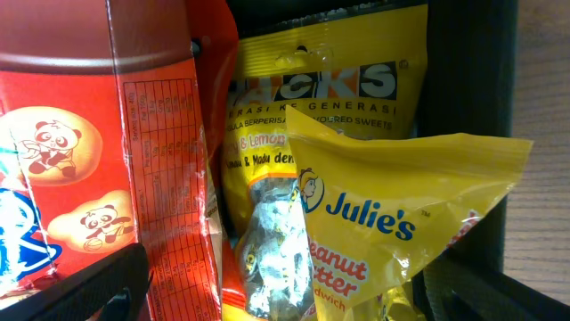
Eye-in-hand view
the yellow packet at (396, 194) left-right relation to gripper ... Right.
